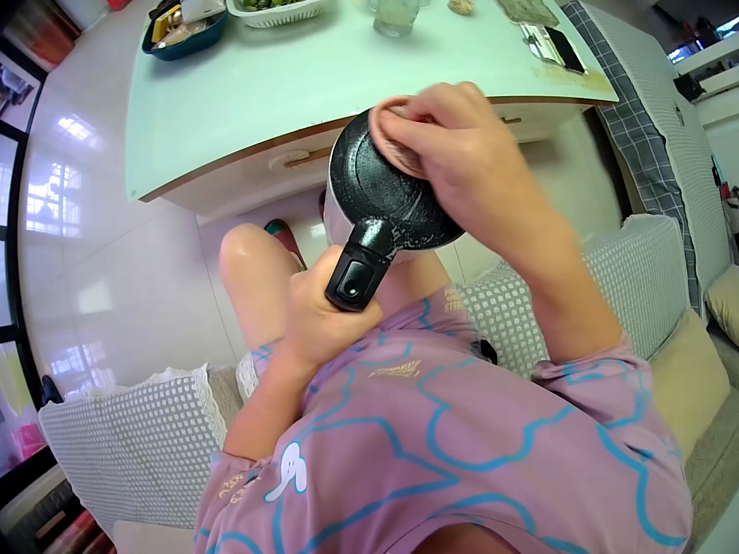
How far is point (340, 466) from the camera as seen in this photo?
0.191 m

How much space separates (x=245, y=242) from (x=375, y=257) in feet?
0.934

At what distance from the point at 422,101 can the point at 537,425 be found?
261mm

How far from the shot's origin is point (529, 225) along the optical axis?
17.7 centimetres

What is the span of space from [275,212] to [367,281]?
71.3 cm

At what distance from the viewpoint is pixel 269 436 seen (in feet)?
0.927

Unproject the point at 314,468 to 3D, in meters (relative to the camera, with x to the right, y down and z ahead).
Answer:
(-0.043, 0.143, 0.190)

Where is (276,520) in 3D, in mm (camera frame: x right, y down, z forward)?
(-68, 168, 151)

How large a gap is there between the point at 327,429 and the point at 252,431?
0.390 ft

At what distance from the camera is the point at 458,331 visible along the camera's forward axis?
48.4 cm

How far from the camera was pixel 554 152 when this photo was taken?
34.11 inches

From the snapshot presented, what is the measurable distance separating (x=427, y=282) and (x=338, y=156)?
29.4 cm

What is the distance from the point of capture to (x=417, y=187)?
0.226 meters

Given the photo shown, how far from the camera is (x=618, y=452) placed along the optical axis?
132mm

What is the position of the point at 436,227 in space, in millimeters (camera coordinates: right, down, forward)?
(52, -39, 230)

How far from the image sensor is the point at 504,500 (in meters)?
0.138

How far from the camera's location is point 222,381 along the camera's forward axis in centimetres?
54.1

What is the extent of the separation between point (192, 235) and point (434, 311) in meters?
0.889
